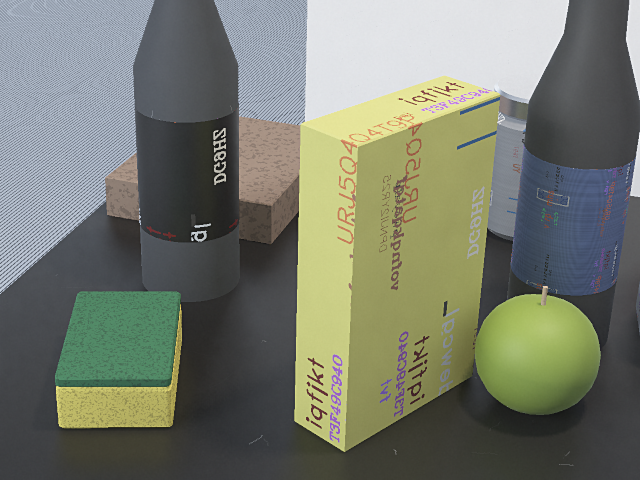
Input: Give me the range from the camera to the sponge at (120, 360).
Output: 612mm
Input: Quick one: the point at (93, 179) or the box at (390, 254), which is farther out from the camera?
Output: The point at (93, 179)
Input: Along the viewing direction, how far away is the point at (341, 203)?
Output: 545mm
